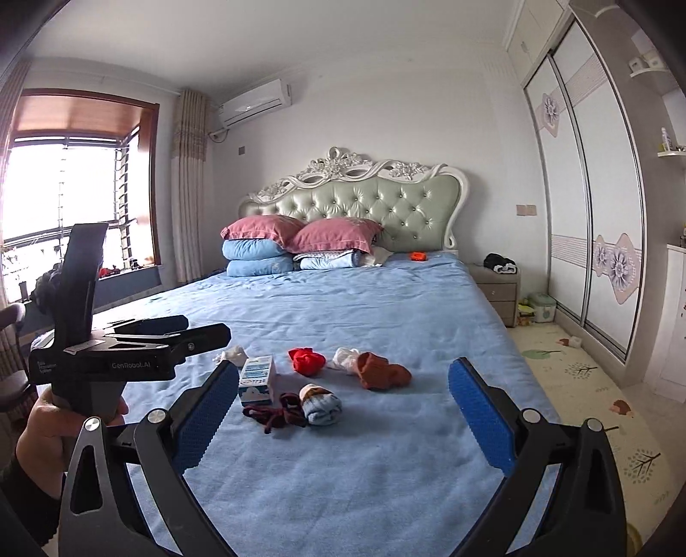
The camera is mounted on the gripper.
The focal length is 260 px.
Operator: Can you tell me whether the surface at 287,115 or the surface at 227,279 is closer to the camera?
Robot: The surface at 227,279.
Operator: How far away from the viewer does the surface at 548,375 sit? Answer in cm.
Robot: ~100 centimeters.
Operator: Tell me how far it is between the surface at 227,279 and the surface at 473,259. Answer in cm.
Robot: ~193 centimeters.
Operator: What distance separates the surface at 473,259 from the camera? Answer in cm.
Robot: ~198 centimeters.
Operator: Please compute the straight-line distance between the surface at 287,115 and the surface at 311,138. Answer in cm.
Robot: ~41 centimeters.
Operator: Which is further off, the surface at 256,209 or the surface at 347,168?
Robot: The surface at 256,209.
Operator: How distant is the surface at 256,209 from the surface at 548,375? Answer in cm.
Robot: ~266 centimeters.
